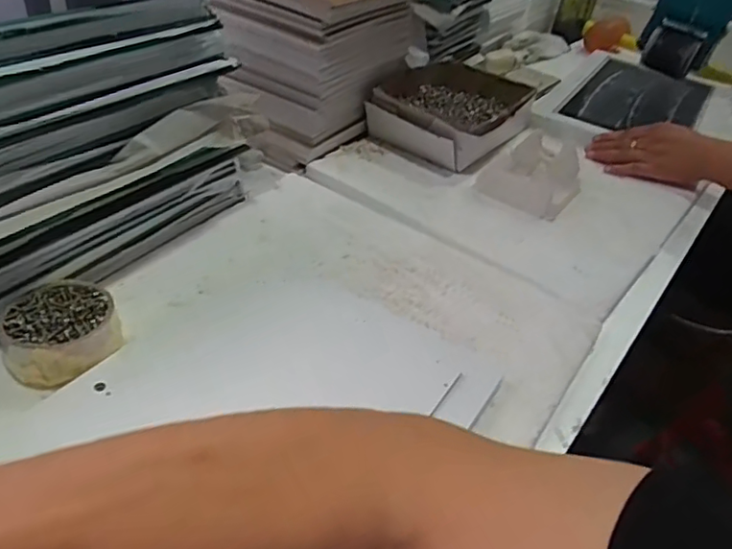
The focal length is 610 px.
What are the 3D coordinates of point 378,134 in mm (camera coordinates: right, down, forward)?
(17, -198, 865)

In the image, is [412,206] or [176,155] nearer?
[176,155]

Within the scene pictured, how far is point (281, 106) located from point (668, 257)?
0.521 metres

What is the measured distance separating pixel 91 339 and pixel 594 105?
0.893 m

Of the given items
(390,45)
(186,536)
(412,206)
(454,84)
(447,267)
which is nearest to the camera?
(186,536)

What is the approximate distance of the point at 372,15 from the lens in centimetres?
79.7

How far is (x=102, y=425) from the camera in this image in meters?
0.416

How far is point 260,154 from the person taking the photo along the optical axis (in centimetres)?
80.8

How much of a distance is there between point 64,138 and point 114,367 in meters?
0.186

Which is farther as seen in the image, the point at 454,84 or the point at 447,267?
the point at 454,84

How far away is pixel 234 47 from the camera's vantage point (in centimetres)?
76.9

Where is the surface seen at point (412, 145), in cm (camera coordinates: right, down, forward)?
(6.3, -17.7, 83.6)

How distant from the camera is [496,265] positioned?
67.5 centimetres

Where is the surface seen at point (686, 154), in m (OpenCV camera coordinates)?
(0.455, -0.171, 0.883)

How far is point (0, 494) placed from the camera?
18.5 centimetres

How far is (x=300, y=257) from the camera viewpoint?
640 millimetres

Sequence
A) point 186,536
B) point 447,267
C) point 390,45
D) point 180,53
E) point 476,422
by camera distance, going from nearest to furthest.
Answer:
point 186,536
point 476,422
point 180,53
point 447,267
point 390,45

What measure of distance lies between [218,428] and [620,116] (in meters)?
0.998

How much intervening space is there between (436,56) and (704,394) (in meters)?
0.913

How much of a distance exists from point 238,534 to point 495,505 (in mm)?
87

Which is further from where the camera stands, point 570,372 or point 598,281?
point 598,281

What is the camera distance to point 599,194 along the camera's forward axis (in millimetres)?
805

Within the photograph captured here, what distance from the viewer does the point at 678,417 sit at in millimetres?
1439
